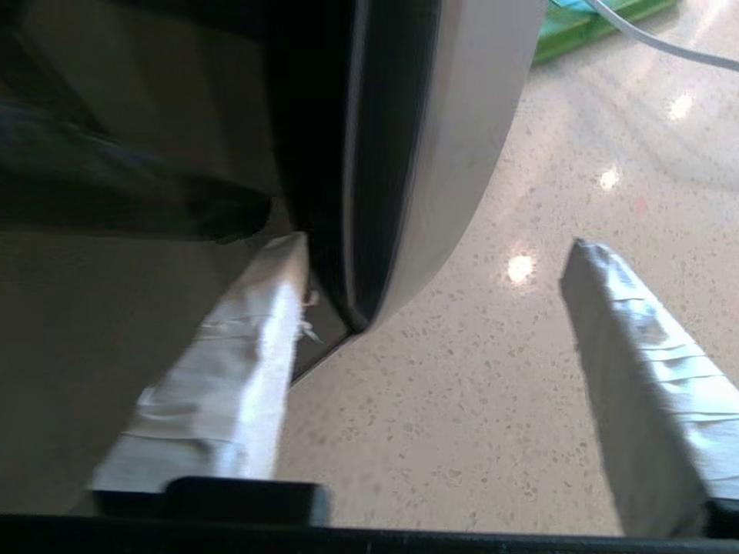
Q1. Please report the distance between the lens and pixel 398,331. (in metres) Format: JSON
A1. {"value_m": 0.270}

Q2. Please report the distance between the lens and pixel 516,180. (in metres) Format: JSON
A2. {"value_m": 0.339}

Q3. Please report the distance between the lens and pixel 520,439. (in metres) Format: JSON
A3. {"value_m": 0.245}

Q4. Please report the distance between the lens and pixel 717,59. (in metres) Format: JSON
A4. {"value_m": 0.350}

